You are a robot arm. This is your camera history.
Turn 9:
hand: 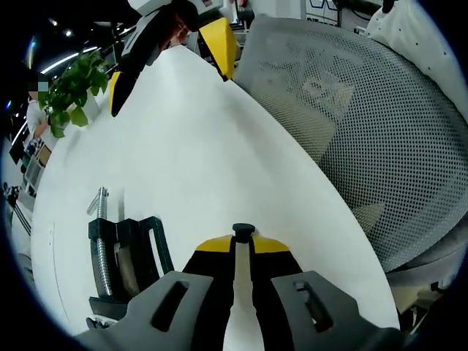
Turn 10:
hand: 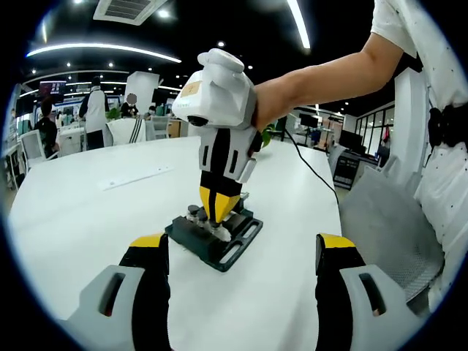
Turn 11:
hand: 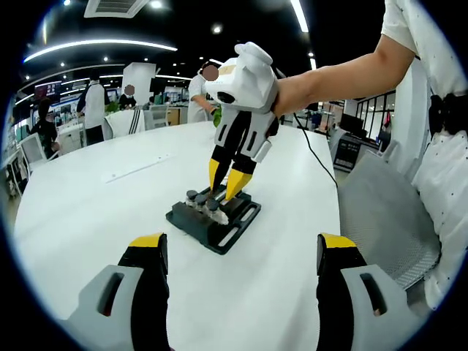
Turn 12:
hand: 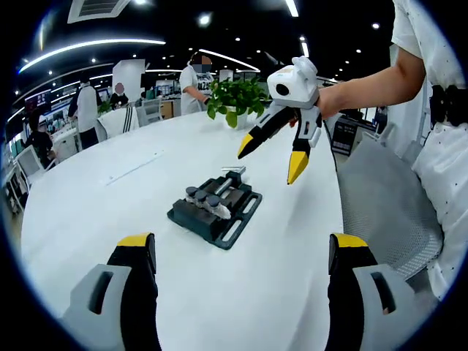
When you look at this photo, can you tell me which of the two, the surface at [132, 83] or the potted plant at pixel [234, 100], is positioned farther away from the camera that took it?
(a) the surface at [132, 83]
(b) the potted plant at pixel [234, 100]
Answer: (a) the surface at [132, 83]
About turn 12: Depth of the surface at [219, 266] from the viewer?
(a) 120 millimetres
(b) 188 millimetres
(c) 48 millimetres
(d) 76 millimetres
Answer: (b) 188 millimetres
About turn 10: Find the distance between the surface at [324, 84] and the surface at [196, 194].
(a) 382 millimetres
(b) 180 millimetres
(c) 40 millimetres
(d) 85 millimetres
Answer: (a) 382 millimetres
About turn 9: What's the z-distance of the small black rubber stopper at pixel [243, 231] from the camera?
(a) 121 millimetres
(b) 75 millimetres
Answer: (a) 121 millimetres
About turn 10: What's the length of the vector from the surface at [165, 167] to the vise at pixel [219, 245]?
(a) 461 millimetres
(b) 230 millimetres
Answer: (a) 461 millimetres
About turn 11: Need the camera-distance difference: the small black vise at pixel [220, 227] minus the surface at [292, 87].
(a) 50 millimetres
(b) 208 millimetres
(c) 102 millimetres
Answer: (a) 50 millimetres
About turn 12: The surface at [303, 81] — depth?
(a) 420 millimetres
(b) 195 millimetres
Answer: (b) 195 millimetres
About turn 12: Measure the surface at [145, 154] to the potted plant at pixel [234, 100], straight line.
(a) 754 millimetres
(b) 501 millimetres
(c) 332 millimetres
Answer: (b) 501 millimetres
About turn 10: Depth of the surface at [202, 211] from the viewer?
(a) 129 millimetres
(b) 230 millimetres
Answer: (b) 230 millimetres
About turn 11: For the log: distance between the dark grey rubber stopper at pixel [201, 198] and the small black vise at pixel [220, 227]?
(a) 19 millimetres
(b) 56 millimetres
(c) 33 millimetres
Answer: (b) 56 millimetres
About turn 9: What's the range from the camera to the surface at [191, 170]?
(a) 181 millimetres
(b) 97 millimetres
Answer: (a) 181 millimetres
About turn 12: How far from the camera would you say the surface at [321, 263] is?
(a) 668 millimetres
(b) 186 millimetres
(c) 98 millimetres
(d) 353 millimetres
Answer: (b) 186 millimetres
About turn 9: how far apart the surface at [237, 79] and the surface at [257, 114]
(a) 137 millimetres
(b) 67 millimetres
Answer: (a) 137 millimetres
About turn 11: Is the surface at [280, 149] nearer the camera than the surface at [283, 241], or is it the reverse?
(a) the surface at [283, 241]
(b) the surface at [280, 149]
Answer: (a) the surface at [283, 241]
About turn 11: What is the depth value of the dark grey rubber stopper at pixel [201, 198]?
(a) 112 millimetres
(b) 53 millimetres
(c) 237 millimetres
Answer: (c) 237 millimetres
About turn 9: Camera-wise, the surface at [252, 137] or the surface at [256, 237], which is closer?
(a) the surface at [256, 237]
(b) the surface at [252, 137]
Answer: (a) the surface at [256, 237]
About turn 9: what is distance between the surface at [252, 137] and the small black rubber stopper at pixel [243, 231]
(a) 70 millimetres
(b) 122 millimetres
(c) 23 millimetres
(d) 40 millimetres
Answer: (b) 122 millimetres
